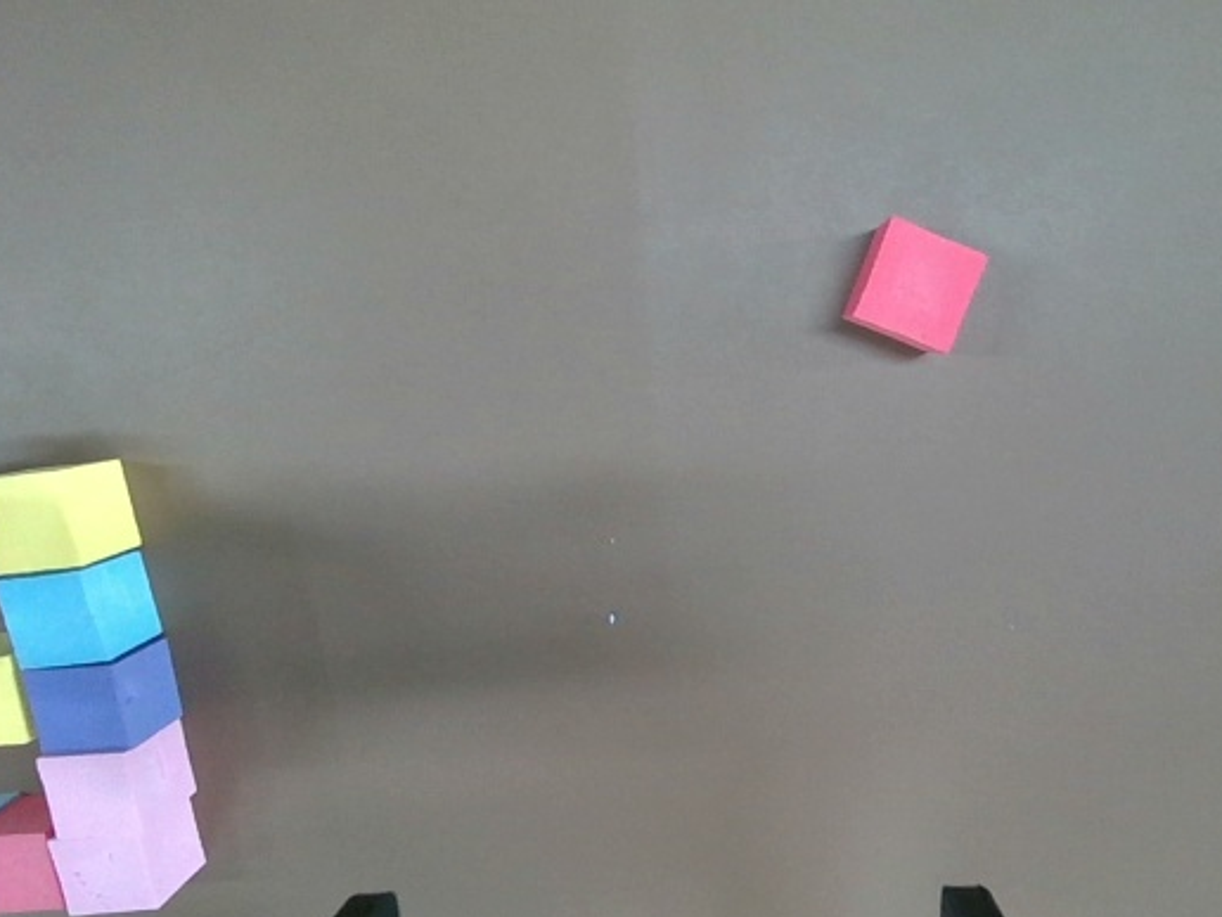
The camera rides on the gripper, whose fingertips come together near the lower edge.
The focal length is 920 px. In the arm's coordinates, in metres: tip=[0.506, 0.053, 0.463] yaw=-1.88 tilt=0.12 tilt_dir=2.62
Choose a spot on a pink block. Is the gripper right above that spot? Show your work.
Pink block: at (920, 278)
Spot straight below the gripper: (727, 500)
Gap right in the picture ≈ 0.112 m
Gap up in the picture ≈ 0.138 m
Picture right, in the arm's axes = (cos(yaw), sin(yaw)) = (cos(-1.88), sin(-1.88)) = (-0.304, -0.953)
Picture up, in the arm's axes = (-sin(yaw), cos(yaw)) = (0.953, -0.304)
Move = gap right × picture right + gap up × picture up = 0.112 × (-0.304, -0.953) + 0.138 × (0.953, -0.304) = (0.097, -0.149) m
Goal = tip + move = (0.506, 0.053) + (0.097, -0.149) = (0.603, -0.096) m
Distance to move = √(0.097² + (-0.149)²) = 0.178 m
Lined up (within 0.02 m)? 0.178 ≥ 0.02, so no
